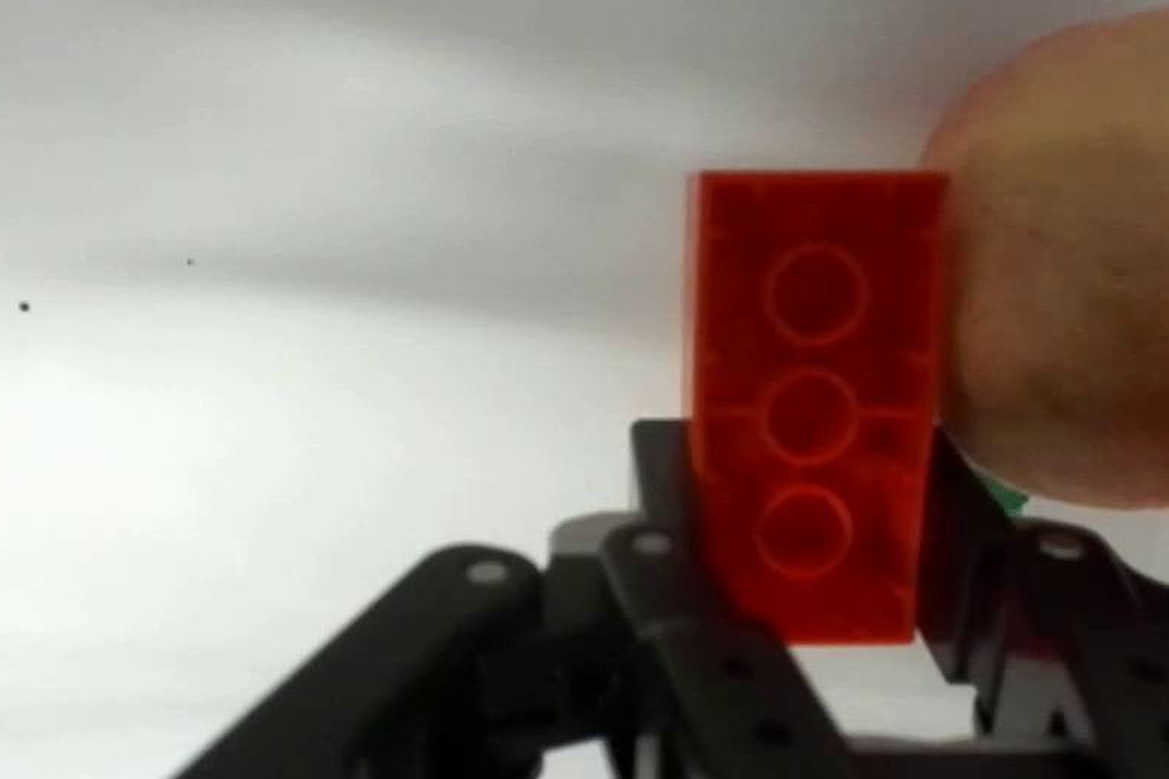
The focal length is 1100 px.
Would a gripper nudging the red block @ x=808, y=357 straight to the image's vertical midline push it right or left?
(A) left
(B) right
A
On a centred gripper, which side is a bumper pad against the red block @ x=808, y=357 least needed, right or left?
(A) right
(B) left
B
